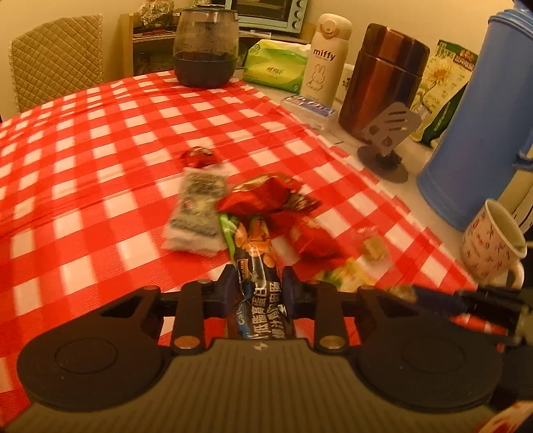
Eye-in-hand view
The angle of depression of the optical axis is 47 degrees.
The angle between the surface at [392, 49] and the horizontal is 83 degrees.
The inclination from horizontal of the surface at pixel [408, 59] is 84 degrees.
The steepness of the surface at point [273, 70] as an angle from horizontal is 63 degrees.
